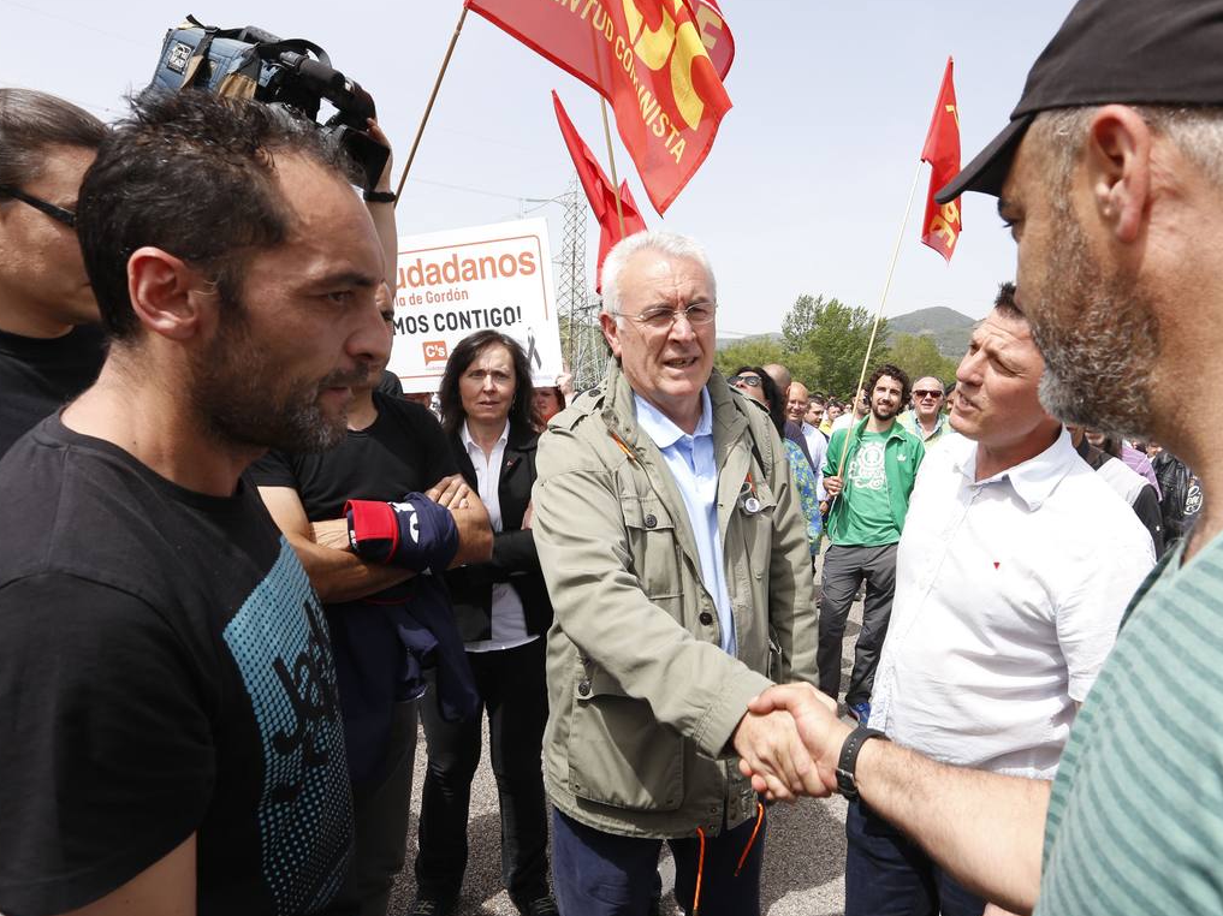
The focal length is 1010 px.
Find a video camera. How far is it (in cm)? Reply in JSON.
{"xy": [274, 82], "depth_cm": 162.0}
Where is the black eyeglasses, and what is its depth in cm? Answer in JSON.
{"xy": [30, 202], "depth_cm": 136.9}
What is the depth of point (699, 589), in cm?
155.1
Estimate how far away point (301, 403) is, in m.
1.066
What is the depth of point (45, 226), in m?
1.374
